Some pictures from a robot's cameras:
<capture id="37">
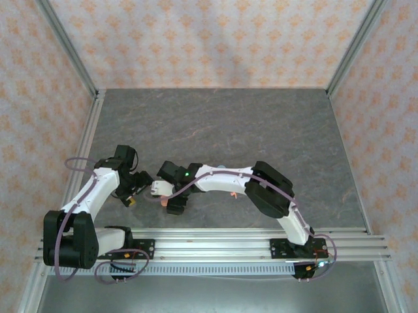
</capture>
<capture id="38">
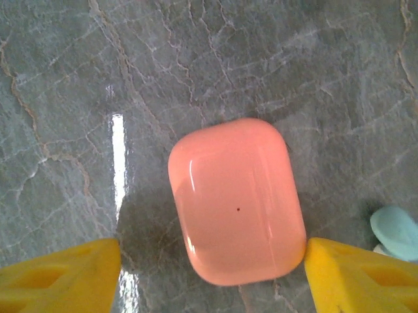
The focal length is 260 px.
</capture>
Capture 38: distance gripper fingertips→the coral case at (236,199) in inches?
0.9in.
